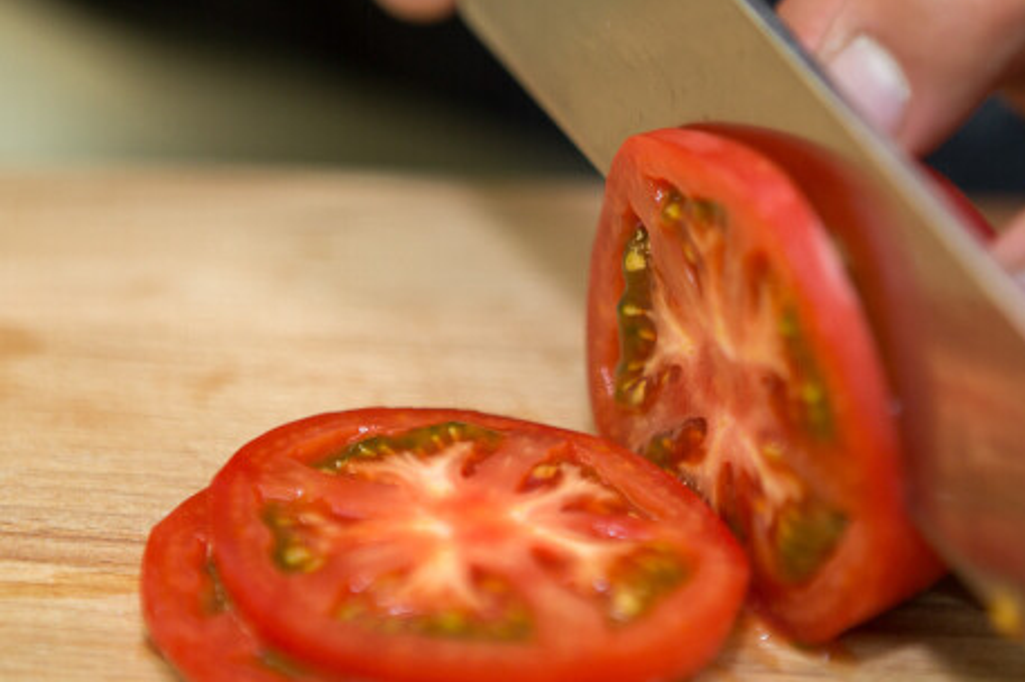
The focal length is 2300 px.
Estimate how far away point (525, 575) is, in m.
0.285
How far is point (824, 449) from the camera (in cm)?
28.3
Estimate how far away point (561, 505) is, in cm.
30.0
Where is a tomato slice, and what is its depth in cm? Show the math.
Location: (472, 557)
Opposite edges: (211, 512), (741, 597)
Span in the image = √((741 - 211)² + (597 - 512)²) = 537 px
Real span ≈ 6.7 cm
Distance from the camera = focal length × real span / span in the image = 2300 × 6.7 / 537 = 28.7 cm
